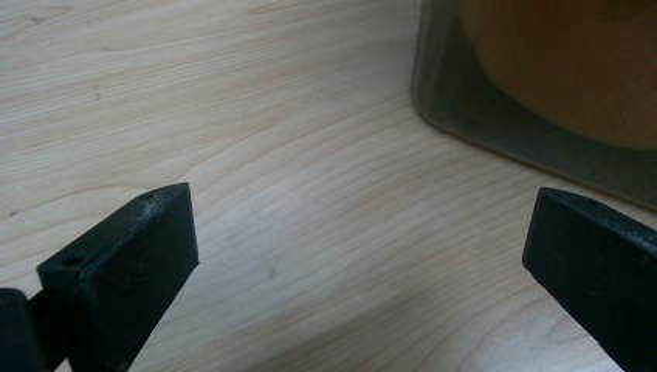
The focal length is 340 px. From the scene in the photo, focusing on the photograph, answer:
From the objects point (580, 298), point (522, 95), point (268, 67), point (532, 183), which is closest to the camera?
point (580, 298)

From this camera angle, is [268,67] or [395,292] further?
[268,67]

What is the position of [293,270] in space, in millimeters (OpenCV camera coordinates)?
(-14, 34, 135)

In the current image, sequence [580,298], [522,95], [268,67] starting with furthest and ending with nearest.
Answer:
[268,67]
[522,95]
[580,298]

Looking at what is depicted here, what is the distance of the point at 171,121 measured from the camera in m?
0.173

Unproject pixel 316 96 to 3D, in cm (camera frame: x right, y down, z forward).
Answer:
(-0.6, -4.7, 17.8)

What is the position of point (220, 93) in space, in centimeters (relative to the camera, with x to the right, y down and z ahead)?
(-5.8, -5.0, 18.1)

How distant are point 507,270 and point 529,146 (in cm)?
5.5

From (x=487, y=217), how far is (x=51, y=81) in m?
0.241

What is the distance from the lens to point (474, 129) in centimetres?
15.3

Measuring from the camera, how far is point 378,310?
0.127m

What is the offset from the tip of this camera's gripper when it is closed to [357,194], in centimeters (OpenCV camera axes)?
(0.3, -0.4, 3.7)

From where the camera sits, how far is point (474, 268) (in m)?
0.134

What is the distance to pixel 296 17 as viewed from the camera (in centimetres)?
21.0

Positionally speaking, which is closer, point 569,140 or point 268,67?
point 569,140

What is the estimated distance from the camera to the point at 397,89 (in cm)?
18.0

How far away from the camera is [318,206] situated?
148 millimetres

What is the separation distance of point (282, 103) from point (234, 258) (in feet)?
0.276

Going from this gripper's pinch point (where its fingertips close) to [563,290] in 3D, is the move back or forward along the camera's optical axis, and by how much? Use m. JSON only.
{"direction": "back", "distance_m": 0.043}

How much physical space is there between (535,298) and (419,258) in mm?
45

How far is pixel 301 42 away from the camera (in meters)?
0.199

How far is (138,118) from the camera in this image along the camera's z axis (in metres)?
0.175

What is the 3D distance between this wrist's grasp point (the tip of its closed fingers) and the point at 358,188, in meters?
0.039

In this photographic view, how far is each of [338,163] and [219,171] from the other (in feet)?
0.185

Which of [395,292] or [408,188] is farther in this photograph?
[408,188]

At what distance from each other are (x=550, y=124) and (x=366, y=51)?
0.344ft

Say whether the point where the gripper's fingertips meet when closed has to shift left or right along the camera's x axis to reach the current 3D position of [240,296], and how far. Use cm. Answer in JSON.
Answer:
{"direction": "left", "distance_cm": 4.4}
